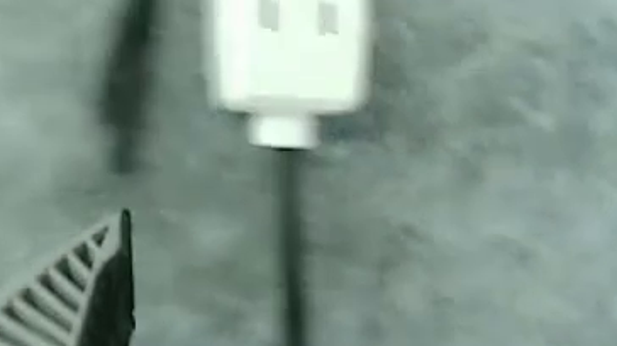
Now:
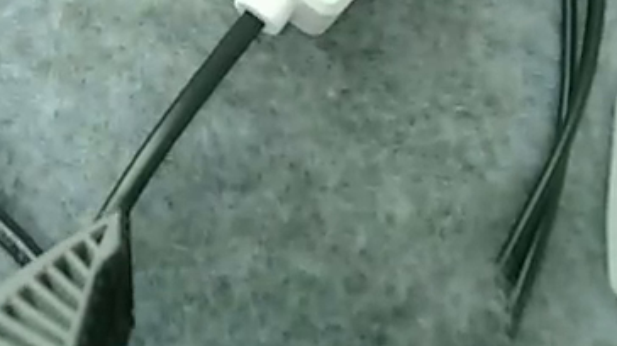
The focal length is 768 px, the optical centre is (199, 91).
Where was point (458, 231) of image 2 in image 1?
[47, 82]
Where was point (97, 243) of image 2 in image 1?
on the gripper
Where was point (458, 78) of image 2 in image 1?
out of view
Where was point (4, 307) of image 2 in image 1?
on the gripper
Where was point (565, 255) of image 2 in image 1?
[167, 82]
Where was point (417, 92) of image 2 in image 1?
out of view
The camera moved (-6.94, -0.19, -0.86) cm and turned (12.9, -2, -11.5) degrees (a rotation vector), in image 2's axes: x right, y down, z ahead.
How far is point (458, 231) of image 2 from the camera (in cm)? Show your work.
Same point in image 1: (47, 82)
Lens distortion: small
With the camera's turn undone = (47, 82) rotated by (-12.9, 2, 11.5) degrees = (59, 228)
Parallax in x = 59 - 458 = -399 px
Pixels from centre = 59 - 199 = -140 px
Depth = (focal length · move right - pixels from centre · move ahead) / parallax = (768 · (-6.94) - (-140) · (-0.86)) / (-399) = (-5329.92 - 120.4) / (-399) = -5450.32 / (-399) = 13.7 cm
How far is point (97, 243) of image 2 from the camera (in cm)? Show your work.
Same point in image 1: it moves with the camera, so can't triangulate
Depth ≈ 11.3 cm
